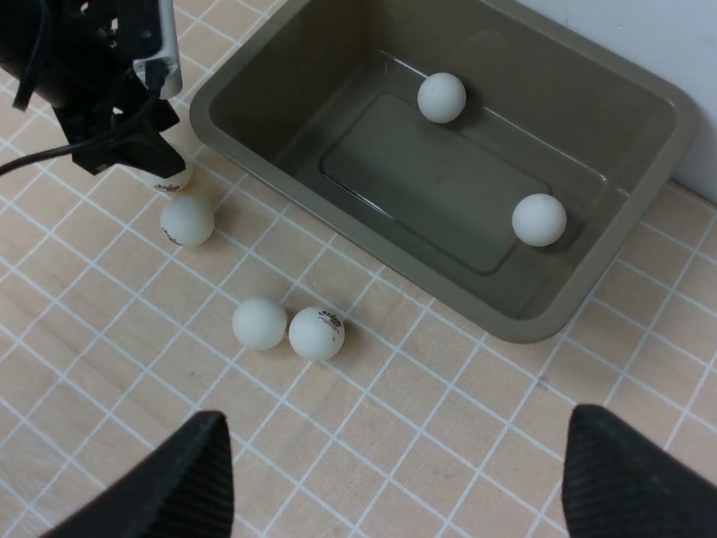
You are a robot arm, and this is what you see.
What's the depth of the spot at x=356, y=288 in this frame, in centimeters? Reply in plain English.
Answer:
About 52.6 cm.
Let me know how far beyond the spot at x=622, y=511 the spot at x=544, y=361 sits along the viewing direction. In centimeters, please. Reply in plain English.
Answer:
Depth difference is 40.3 cm.
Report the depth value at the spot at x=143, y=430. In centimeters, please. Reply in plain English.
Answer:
Roughly 49.0 cm from the viewpoint.
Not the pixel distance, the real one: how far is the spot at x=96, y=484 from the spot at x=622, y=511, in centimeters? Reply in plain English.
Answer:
Roughly 45.6 cm in a straight line.
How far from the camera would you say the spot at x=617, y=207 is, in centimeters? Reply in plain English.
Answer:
The camera is 49.9 cm from the spot at x=617, y=207.
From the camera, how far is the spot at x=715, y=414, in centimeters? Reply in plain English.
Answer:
Its depth is about 47.5 cm.
